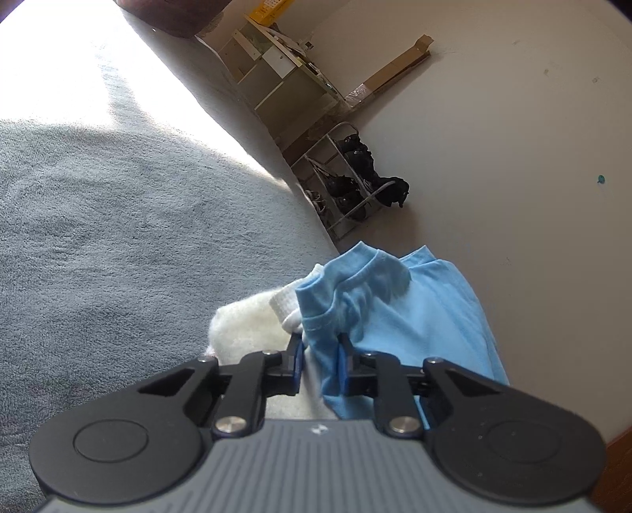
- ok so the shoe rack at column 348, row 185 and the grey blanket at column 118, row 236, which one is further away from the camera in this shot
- That would be the shoe rack.
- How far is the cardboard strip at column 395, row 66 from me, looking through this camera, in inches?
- Close to 54.6 inches.
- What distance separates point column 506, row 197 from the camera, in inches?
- It's about 48.9 inches away.
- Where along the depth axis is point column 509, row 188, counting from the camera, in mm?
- 1227 millimetres, roughly.
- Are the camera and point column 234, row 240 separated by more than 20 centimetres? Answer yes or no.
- yes
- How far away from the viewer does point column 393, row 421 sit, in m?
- Roughly 0.060 metres from the viewpoint.
